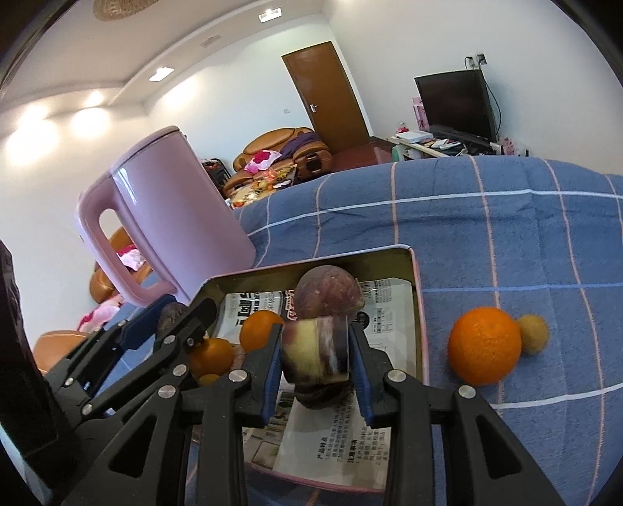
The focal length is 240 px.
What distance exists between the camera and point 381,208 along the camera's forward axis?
0.226 meters

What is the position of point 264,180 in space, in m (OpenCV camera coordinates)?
(-0.410, -0.737, 1.888)

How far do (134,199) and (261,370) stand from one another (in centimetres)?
23.5

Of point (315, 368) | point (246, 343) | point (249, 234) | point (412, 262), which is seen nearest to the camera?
point (315, 368)

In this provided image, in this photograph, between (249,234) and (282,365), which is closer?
(282,365)

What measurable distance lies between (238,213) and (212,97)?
4.164m

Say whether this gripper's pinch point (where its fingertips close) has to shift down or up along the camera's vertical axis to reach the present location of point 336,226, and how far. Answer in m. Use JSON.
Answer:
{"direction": "up", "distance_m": 0.081}

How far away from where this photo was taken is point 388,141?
10.192ft

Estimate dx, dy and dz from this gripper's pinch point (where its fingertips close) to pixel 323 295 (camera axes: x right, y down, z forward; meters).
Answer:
(0.005, -0.019, 0.025)

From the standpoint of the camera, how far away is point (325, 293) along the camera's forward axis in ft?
0.507

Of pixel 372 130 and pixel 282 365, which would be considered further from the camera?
pixel 372 130

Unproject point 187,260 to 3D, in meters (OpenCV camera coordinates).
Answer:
(-0.147, -0.009, 0.251)

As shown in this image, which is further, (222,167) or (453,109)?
(222,167)

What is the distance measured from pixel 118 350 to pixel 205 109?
442.9 cm

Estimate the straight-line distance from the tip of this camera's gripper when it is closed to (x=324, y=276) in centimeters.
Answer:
4.4

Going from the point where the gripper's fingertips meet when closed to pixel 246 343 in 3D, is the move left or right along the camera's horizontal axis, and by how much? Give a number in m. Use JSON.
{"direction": "left", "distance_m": 0.053}

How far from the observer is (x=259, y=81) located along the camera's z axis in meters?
2.974

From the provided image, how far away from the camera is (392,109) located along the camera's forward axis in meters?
2.373

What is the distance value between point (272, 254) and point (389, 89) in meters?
2.906

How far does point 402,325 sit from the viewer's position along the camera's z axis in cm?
16.1

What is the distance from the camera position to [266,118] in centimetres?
335.1

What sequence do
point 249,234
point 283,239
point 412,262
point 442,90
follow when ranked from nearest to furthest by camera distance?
point 412,262, point 283,239, point 249,234, point 442,90

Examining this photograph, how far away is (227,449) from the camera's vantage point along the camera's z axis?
0.143ft

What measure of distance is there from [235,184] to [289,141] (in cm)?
102.4

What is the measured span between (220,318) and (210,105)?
4.337 meters

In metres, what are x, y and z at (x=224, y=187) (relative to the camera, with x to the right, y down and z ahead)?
(-1.232, -1.105, 2.999)

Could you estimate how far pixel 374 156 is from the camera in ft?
10.047
